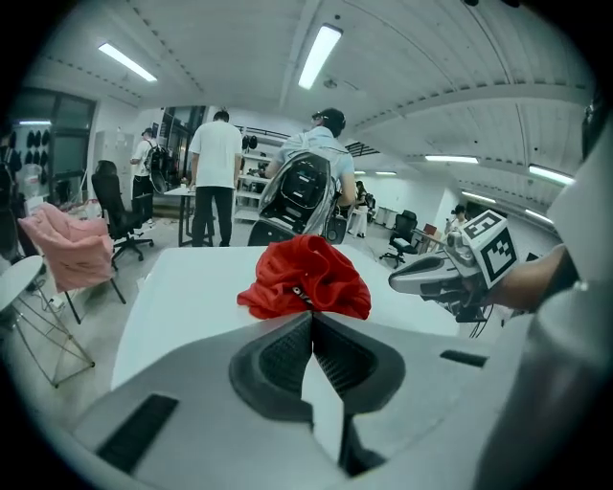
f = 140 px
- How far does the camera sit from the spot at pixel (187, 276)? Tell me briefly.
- Maybe 0.29 m.
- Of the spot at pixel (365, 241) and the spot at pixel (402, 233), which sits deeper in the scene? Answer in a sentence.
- That's the spot at pixel (365, 241).
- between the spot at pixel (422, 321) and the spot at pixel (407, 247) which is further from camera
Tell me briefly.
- Looks like the spot at pixel (407, 247).
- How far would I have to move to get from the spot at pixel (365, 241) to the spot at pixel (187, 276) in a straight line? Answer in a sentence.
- The distance is about 3.93 m.
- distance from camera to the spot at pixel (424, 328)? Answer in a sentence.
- It's about 0.28 m away.
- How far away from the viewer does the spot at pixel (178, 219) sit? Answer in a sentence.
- Its depth is about 2.35 m.
